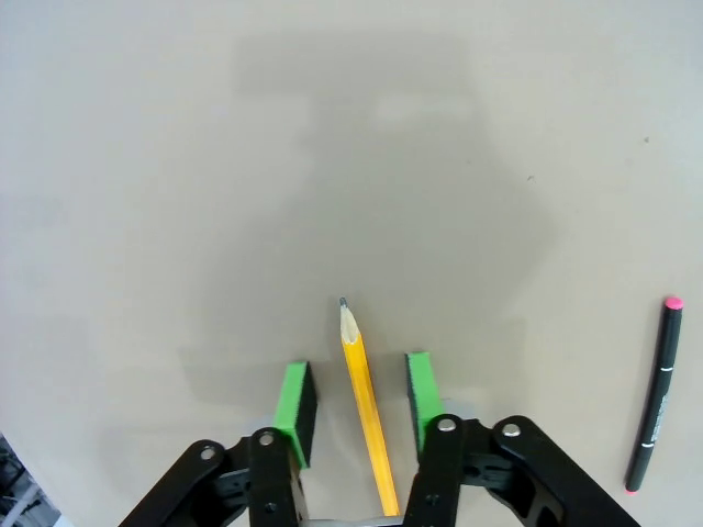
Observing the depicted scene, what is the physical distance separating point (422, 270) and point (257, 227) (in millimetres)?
62

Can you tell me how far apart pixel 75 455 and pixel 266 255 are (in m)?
0.196

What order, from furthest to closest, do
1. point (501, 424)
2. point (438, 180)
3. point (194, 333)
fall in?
point (194, 333) → point (438, 180) → point (501, 424)

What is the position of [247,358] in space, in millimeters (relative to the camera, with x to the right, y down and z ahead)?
(-43, 36, 159)

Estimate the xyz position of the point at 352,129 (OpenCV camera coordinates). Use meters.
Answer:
(0.000, -0.048, 0.128)

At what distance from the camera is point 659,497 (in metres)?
0.191

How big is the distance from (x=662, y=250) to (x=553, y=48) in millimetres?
97

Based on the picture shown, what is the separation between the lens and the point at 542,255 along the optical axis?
0.139 meters

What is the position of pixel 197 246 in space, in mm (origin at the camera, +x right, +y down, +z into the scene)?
(-59, -10, 144)

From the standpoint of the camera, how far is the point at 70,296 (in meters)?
0.154

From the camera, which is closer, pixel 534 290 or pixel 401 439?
pixel 534 290

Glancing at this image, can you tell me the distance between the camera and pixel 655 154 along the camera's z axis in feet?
0.403

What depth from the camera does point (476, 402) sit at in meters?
0.162

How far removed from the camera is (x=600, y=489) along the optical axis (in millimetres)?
73

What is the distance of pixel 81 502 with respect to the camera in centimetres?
21.0

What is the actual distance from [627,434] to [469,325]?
0.126 metres

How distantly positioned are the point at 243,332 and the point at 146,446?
0.100 m

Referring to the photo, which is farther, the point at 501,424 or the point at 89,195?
the point at 89,195

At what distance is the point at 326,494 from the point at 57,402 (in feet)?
0.532

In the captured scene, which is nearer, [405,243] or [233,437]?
[405,243]

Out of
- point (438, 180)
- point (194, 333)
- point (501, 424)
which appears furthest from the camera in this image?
point (194, 333)

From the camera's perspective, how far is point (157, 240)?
0.144m

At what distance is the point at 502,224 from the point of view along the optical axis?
5.37 inches
